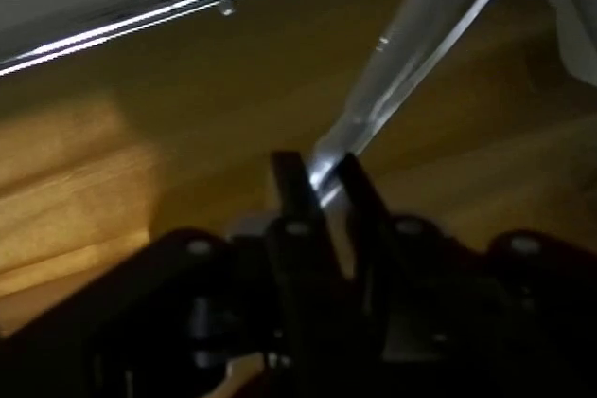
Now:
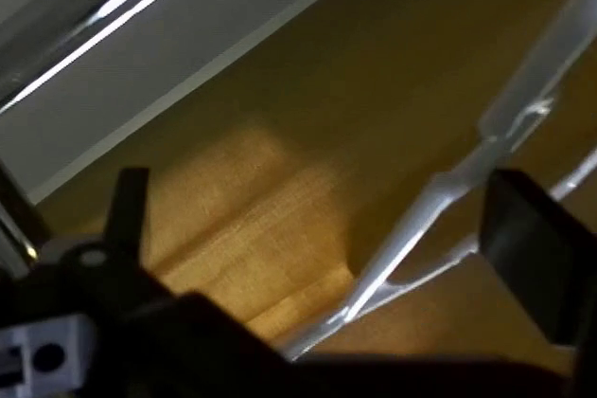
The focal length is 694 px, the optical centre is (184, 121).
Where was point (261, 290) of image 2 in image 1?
[72, 234]
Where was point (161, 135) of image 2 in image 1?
[21, 82]
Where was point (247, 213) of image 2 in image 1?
[77, 168]
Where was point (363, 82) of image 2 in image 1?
[203, 86]
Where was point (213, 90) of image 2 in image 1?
[78, 56]
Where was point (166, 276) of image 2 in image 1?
out of view
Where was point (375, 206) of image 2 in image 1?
[183, 189]
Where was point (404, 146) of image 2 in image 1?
[219, 147]
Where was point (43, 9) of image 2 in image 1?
out of view
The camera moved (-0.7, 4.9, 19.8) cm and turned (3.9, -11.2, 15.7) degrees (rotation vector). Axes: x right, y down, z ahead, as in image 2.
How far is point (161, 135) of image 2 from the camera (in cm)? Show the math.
In image 1: (21, 82)
Lens distortion: small
Without the rotation = (21, 82) rotated by (-3.9, 11.2, -15.7) degrees = (160, 155)
Disparity in y = 155 - 135 = 20 px
Pixels from centre = 155 - 121 = 34 px
Depth = (focal length × move down - pixels from centre × move ahead) / disparity = (694 × 4.9 - 34 × 19.8) / 20 = (3400.6 - 673.2) / 20 = 2727.4 / 20 = 136.4 cm
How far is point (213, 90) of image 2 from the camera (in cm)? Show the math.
In image 1: (78, 56)
Lens distortion: small
Without the rotation = (78, 56) rotated by (-3.9, 11.2, -15.7) degrees = (206, 116)
Disparity in y = 116 - 90 = 26 px
Pixels from centre = 116 - 121 = -5 px
Depth = (focal length × move down - pixels from centre × move ahead) / disparity = (694 × 4.9 - (-5) × 19.8) / 26 = (3400.6 - (-99)) / 26 = 3499.6 / 26 = 134.6 cm
